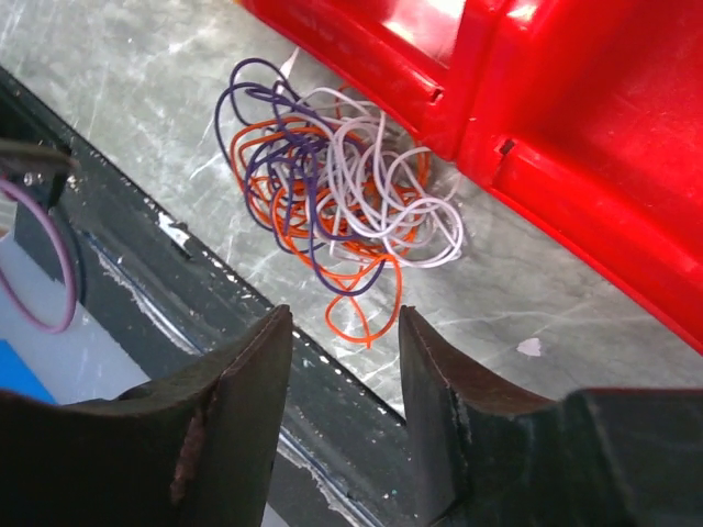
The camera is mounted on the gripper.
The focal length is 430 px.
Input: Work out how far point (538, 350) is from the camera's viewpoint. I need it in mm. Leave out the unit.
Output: 184
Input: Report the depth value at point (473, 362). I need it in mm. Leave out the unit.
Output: 94
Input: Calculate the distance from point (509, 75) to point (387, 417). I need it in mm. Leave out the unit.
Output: 176
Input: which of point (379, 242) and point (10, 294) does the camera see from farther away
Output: point (10, 294)
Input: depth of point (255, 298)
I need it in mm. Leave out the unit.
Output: 256
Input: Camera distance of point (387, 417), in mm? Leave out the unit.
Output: 226
